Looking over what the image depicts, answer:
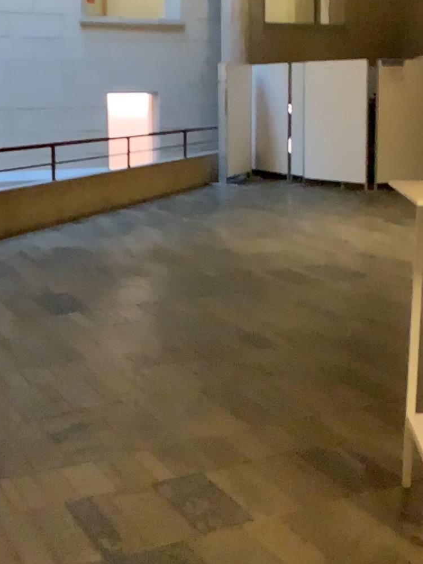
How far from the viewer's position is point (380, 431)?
4.01 metres

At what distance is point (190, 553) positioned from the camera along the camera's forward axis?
3.03 m

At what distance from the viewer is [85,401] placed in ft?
14.3

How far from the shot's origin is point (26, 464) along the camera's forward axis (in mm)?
3679

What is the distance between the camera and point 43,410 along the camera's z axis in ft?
14.0

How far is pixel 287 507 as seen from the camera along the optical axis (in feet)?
10.9

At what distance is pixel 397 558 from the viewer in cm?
299

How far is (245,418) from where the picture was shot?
4.15m
